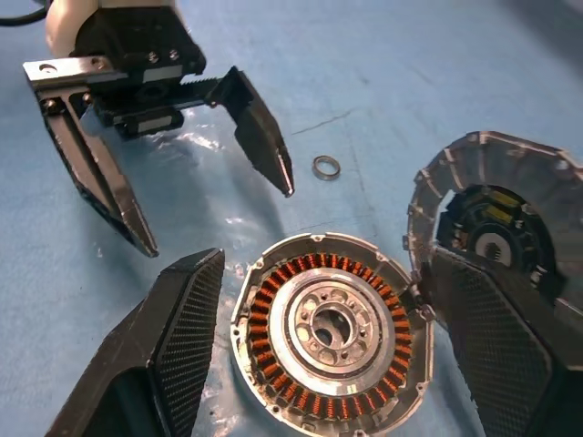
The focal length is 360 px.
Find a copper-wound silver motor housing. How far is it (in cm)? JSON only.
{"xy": [332, 340], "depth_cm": 16.8}
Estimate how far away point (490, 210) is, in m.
0.137
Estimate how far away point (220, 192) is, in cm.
23.0
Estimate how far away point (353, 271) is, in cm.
18.7
